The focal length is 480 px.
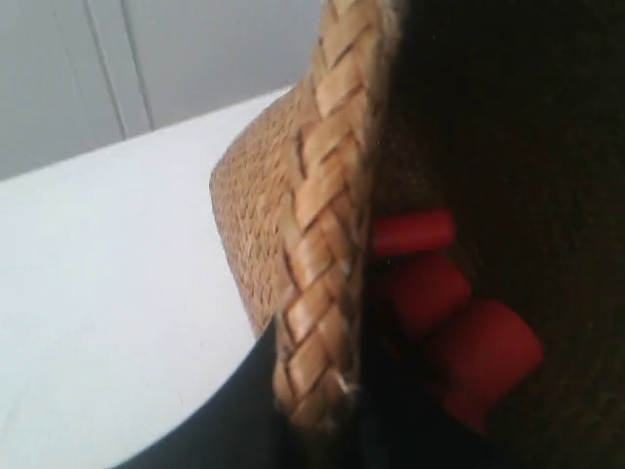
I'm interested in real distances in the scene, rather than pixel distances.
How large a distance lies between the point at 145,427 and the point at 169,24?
508 millimetres

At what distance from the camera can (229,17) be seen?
2.323 ft

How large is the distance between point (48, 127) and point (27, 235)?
0.16 m

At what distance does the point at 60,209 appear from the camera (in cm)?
58.2

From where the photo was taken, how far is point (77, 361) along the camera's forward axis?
0.44 metres

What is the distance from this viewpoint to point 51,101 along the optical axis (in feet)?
2.02

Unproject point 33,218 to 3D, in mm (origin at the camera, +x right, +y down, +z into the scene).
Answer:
(-326, 6, 571)

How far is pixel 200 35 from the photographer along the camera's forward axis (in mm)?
696

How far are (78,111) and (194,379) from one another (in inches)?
16.10

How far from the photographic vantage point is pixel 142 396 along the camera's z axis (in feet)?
1.37

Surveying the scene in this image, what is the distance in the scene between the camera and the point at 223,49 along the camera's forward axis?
0.73 meters

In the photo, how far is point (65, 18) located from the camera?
578 mm

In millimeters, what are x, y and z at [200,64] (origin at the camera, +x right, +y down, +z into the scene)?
(-164, -220, 719)

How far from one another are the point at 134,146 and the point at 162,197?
126 mm

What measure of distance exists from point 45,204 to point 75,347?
0.22 m

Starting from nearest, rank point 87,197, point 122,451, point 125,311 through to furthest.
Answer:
1. point 122,451
2. point 125,311
3. point 87,197

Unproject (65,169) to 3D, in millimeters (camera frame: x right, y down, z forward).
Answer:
(-322, -57, 639)

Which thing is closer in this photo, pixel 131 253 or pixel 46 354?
pixel 46 354

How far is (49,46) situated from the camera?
582 millimetres

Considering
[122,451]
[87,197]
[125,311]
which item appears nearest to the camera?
[122,451]

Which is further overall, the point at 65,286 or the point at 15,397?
the point at 65,286

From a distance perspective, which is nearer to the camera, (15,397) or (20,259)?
(15,397)

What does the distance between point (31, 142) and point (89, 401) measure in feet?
1.22
